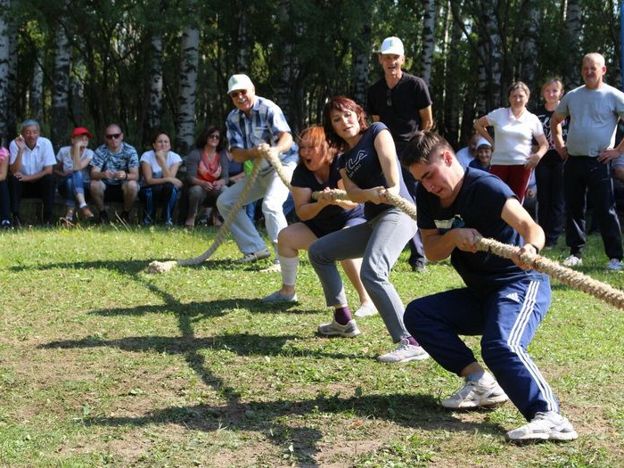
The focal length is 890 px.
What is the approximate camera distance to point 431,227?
4622 mm

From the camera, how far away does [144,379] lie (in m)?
5.17

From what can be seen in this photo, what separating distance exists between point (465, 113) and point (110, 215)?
1580cm

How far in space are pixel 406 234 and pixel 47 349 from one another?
97.2 inches

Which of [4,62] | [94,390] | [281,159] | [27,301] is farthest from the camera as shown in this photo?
[4,62]

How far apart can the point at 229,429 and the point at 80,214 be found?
29.7ft

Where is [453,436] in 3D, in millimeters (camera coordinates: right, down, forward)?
(671, 961, 4211)

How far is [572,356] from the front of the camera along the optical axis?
5682 millimetres

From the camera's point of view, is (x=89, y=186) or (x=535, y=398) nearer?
(x=535, y=398)

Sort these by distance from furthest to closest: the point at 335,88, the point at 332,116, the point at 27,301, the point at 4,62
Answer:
the point at 335,88 > the point at 4,62 > the point at 27,301 > the point at 332,116

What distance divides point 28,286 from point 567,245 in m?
5.79

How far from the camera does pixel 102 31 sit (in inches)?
657

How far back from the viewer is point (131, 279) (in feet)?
27.2

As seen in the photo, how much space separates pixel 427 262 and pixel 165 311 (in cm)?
330

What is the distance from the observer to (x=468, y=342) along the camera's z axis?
6076mm

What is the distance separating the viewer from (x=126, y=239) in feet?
34.7

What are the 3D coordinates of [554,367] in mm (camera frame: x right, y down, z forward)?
(1482, 816, 5406)

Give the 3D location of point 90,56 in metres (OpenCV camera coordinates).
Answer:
(-4.28, -3.43, 17.20)

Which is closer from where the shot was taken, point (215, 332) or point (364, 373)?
point (364, 373)

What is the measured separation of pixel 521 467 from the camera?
3794 mm

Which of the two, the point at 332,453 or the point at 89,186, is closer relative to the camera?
the point at 332,453

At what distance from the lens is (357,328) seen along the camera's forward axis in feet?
20.5

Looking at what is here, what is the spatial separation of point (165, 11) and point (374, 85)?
738 centimetres
